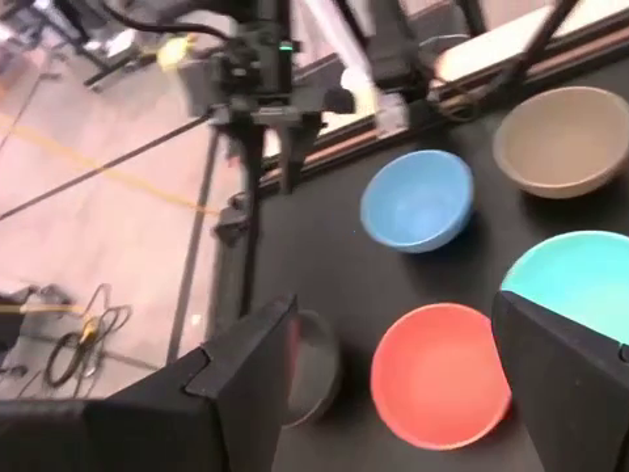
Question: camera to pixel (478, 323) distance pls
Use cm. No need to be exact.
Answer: 44 centimetres.

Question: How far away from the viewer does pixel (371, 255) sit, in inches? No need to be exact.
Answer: 25 inches.

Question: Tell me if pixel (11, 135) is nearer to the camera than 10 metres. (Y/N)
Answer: Y.

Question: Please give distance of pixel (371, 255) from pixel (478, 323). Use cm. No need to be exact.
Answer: 23 centimetres.

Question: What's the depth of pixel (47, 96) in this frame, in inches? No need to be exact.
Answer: 210 inches.

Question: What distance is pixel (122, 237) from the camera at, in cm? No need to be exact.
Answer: 287 centimetres.

